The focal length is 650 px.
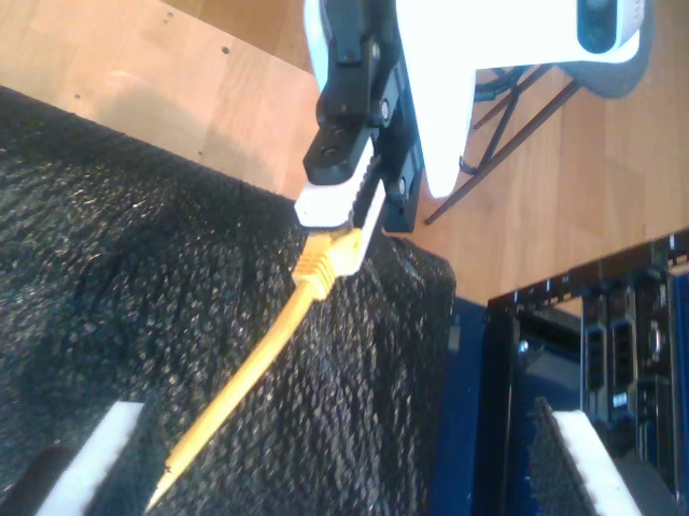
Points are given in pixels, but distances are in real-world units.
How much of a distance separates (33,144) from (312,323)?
0.248 m

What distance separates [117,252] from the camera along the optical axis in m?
0.480

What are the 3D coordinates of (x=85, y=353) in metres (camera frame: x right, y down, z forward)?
(-0.182, 0.067, 0.452)

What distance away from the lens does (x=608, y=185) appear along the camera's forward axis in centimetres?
198.2

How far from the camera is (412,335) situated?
0.595m

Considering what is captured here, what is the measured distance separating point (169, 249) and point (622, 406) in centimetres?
37.1

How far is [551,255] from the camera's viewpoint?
177.3 cm

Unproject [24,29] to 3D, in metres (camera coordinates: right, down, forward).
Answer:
(-0.303, -0.209, 0.609)

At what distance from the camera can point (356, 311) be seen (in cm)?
57.1

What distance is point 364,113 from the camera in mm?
190

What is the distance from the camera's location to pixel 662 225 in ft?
6.766

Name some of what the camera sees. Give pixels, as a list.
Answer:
- cable [258, 370]

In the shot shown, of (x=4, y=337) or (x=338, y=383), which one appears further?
(x=338, y=383)

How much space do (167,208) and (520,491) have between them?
0.416 m

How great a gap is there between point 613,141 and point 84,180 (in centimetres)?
188.3

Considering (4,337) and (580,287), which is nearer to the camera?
(4,337)

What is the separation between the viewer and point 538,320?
712mm
